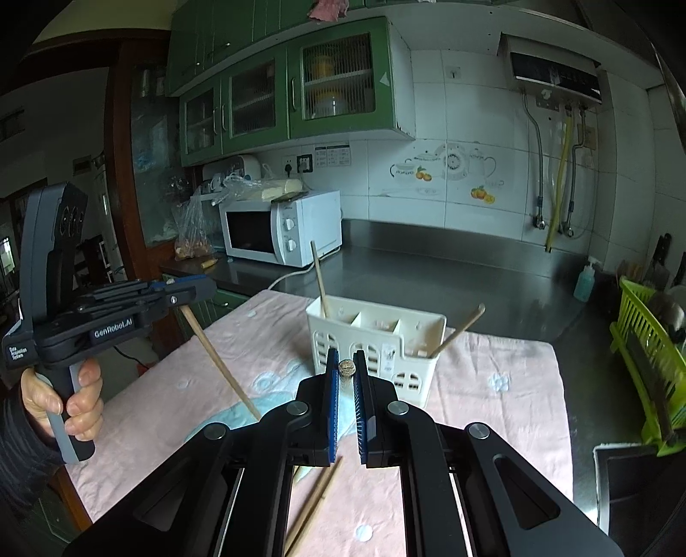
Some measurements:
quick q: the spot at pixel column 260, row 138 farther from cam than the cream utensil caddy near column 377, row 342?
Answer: Yes.
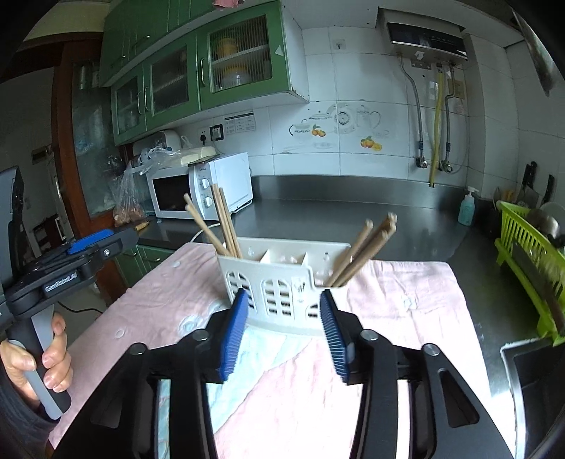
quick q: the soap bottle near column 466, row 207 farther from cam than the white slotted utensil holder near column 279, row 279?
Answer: Yes.
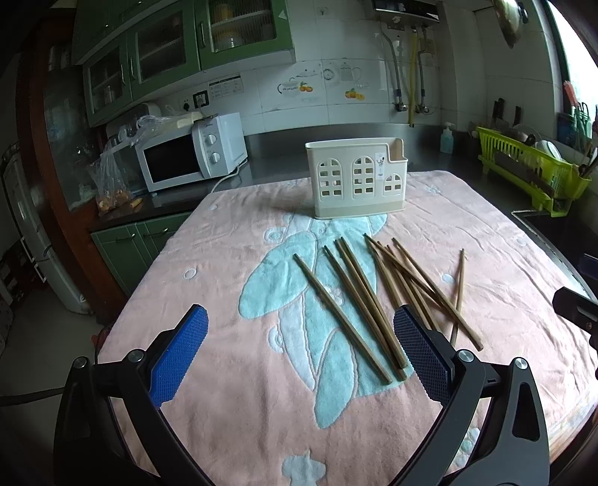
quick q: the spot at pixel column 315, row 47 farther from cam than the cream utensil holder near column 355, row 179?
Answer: Yes.
